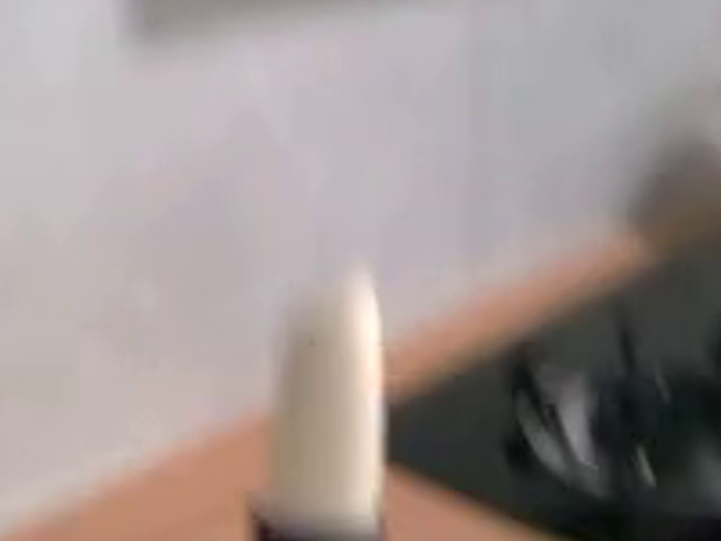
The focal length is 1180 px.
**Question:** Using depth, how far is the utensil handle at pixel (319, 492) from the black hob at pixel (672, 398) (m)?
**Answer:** 0.653

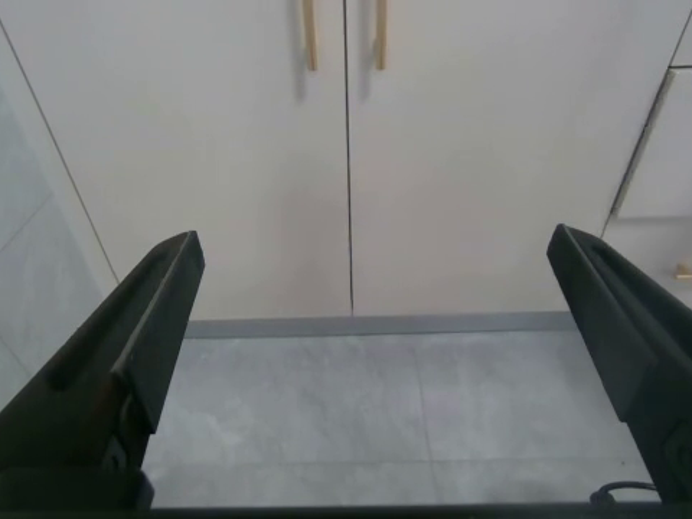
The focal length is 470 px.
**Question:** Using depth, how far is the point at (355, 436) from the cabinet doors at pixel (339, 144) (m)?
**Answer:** 0.487

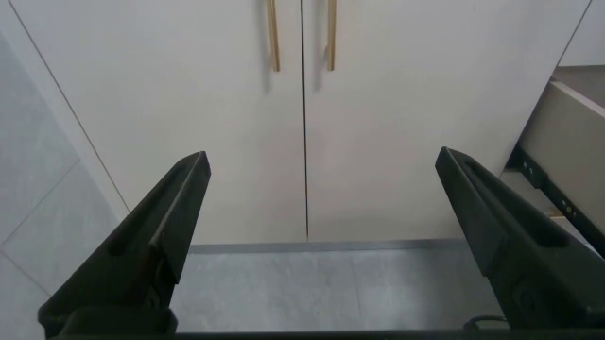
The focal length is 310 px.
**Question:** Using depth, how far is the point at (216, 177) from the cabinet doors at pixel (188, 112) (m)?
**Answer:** 0.148

